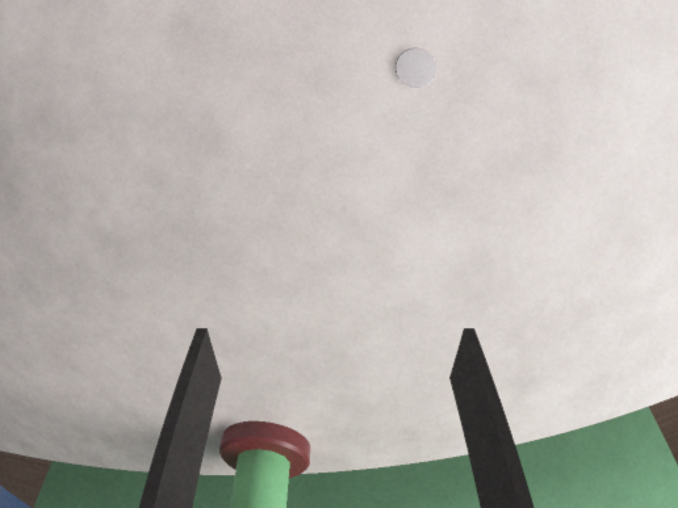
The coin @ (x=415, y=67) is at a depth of 17.5 centimeters.
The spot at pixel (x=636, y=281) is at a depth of 24.6 centimeters.
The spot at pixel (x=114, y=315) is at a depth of 26.8 centimeters.
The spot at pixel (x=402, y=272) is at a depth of 24.3 centimeters.
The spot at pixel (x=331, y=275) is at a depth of 24.5 centimeters.
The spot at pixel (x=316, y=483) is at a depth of 50.8 centimeters.
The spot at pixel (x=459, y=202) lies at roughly 21.7 centimeters from the camera.
